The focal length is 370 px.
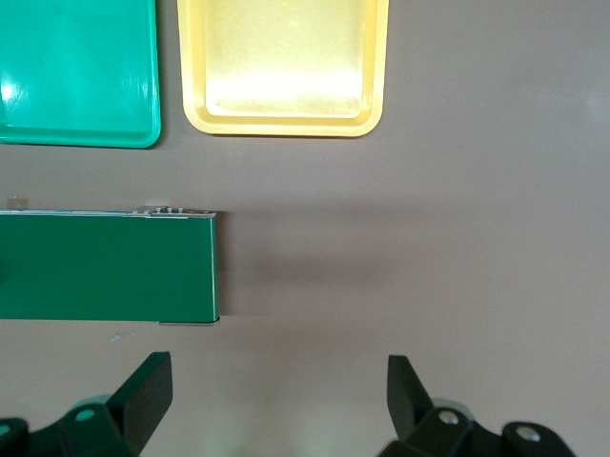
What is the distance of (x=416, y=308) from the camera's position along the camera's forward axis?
590 mm

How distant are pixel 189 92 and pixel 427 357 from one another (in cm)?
54.6

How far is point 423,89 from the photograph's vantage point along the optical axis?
0.512m

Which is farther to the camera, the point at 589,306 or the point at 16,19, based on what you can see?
the point at 589,306

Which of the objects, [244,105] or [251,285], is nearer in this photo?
[244,105]

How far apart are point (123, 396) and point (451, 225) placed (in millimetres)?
525

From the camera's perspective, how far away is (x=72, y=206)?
0.542 metres

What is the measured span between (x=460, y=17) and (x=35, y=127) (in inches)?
23.82

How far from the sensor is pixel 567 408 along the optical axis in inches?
25.14

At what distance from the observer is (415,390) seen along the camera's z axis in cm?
11.9

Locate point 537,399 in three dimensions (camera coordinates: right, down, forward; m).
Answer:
(0.398, 0.294, 0.633)

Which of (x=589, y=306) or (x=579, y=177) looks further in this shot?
(x=589, y=306)

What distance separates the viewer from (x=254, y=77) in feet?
1.656

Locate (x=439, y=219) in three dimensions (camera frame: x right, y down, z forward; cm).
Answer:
(20.0, -1.6, 55.6)

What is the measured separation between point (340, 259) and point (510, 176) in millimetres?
280

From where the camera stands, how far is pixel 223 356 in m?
0.604

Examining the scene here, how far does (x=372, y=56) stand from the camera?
48.7 centimetres

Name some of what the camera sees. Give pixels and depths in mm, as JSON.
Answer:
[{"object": "green tray", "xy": [76, 71], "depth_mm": 499}, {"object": "yellow tray", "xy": [286, 67], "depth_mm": 502}]
